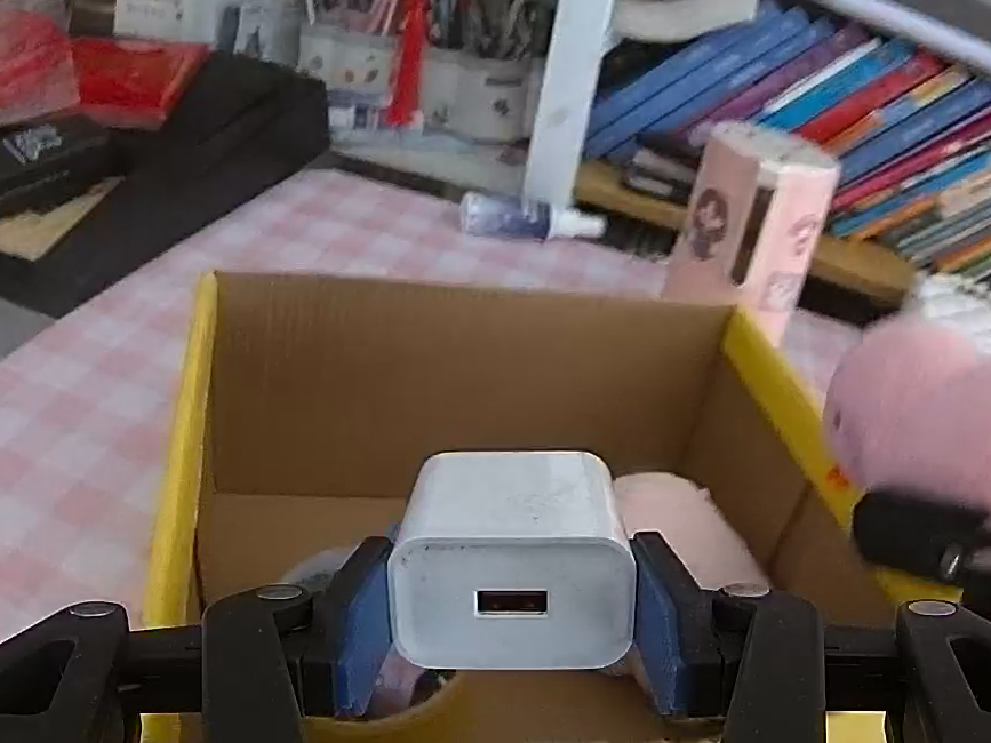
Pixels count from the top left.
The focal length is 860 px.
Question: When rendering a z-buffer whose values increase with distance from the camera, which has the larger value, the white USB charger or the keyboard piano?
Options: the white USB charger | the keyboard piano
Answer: the keyboard piano

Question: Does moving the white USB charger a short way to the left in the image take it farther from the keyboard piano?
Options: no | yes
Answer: no

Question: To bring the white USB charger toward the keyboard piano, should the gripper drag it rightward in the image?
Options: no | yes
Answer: no

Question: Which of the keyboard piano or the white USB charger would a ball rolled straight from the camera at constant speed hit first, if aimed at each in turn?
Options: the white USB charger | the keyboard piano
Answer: the white USB charger

